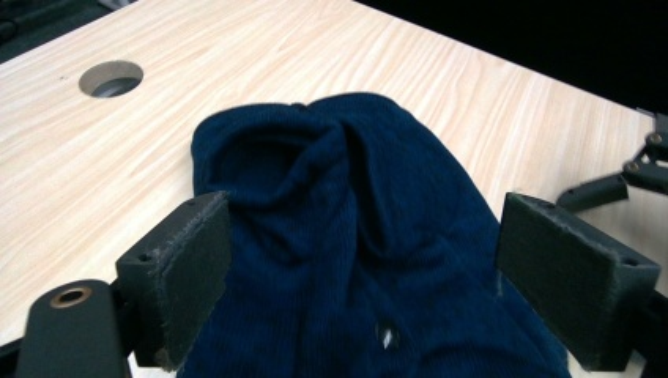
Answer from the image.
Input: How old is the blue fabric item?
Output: Can't tell from the photo.
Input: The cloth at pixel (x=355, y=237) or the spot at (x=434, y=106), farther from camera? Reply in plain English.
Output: The spot at (x=434, y=106), by depth.
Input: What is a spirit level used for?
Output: It is used to check whether a surface is level or plumb.
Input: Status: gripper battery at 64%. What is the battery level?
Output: 64%
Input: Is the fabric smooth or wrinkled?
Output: Wrinkled, with folds.
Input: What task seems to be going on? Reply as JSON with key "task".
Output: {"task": "handling a piece of fabric on a table"}
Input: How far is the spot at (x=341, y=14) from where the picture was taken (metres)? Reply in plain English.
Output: About 0.374m.
